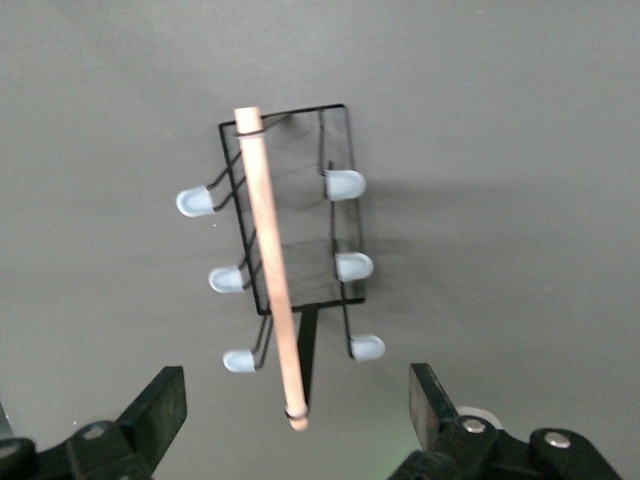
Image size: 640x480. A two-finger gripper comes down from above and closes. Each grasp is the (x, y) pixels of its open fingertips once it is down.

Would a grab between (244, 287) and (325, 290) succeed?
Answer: Yes

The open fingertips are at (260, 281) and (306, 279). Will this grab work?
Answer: Yes

